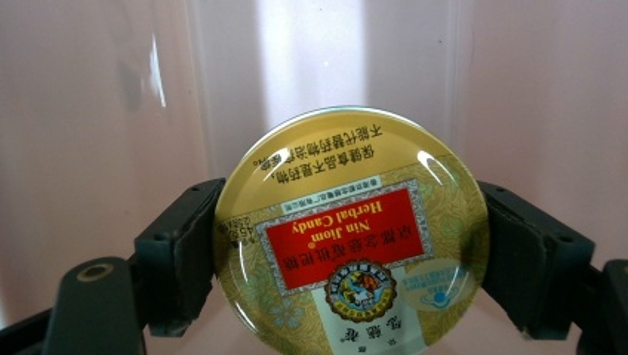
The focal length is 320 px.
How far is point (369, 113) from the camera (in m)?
0.063
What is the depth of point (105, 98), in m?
0.175
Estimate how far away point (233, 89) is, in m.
0.176
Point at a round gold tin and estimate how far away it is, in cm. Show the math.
Pixel: (351, 224)
Endpoints: (215, 230), (488, 230)
Size in pixels = 488 - 215 = 273 px
Actual size ≈ 6.0 cm
Distance = focal length * actual size / size in pixels = 320 * 6.0 / 273 = 7.0 cm
